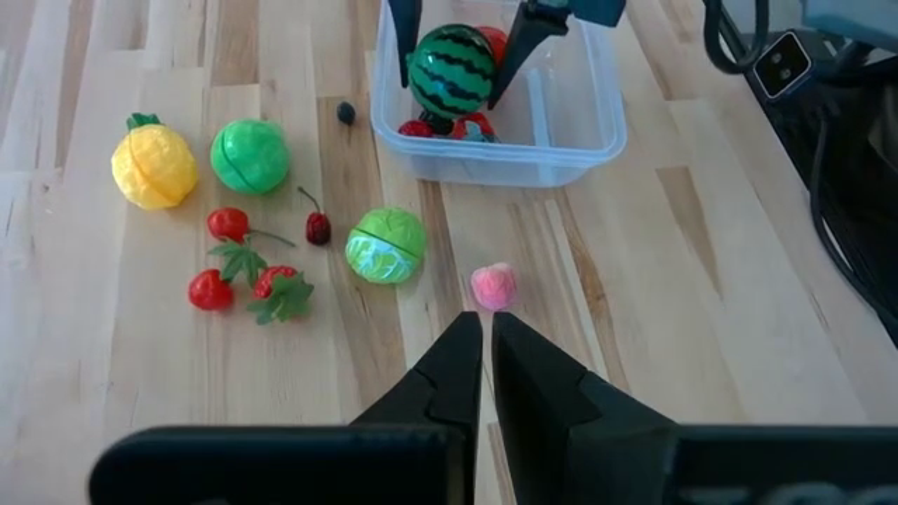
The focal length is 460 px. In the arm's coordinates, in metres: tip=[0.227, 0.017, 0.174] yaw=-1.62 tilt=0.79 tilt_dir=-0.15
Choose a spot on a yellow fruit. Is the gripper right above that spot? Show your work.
Yellow fruit: pixel (155, 166)
Going straight down, the gripper lands at: (441, 419)
Error right in the image ≈ -0.187 m
Error up in the image ≈ 0.147 m
Image right, in the arm's axes = (cos(yaw), sin(yaw)) = (cos(-1.62), sin(-1.62)) = (-0.049, -0.999)
Image up, in the arm's axes = (-sin(yaw), cos(yaw)) = (0.999, -0.049)
Move = error right × image right + error up × image up = -0.187 × (-0.049, -0.999) + 0.147 × (0.999, -0.049) = (0.156, 0.180) m
New position = tip + move = (0.227, 0.017) + (0.156, 0.180) = (0.383, 0.197) m
Distance to move = √(0.156² + 0.180²) = 0.238 m
Lined up (within 0.02 m)? 0.238 ≥ 0.02, so no
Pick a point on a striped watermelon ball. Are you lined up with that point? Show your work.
Striped watermelon ball: pixel (452, 73)
Going straight down, the gripper lands at: (441, 419)
Error right in the image ≈ 0.001 m
Error up in the image ≈ 0.206 m
Image right, in the arm's axes = (cos(yaw), sin(yaw)) = (cos(-1.62), sin(-1.62)) = (-0.049, -0.999)
Image up, in the arm's axes = (-sin(yaw), cos(yaw)) = (0.999, -0.049)
Move = error right × image right + error up × image up = 0.001 × (-0.049, -0.999) + 0.206 × (0.999, -0.049) = (0.206, -0.011) m
New position = tip + move = (0.227, 0.017) + (0.206, -0.011) = (0.433, 0.006) m
Distance to move = √(0.206² + (-0.011)²) = 0.206 m
Lined up (within 0.02 m)? 0.206 ≥ 0.02, so no
